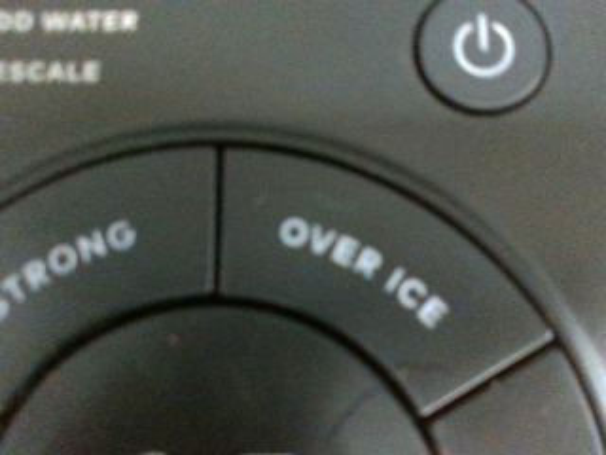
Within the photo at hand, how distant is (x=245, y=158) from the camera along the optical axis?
50 mm

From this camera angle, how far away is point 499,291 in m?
0.049

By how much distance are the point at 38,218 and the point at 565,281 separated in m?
0.045

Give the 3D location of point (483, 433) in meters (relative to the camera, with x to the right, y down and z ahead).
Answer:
(0.014, 0.017, 0.048)

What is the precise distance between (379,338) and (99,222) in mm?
25

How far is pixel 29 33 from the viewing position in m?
0.053

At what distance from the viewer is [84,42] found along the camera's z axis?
0.052 m

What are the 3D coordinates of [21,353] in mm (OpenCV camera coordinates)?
(-24, 10, 48)

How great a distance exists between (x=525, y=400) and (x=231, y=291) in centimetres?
2.6

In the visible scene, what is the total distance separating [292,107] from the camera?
52 mm

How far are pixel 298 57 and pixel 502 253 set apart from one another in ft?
0.082

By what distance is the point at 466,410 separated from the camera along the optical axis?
48mm

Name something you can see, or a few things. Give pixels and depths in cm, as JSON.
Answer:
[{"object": "power button", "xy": [483, 48], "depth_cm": 5.3}]

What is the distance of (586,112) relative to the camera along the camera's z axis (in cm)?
5.2

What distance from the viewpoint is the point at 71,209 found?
0.162 feet
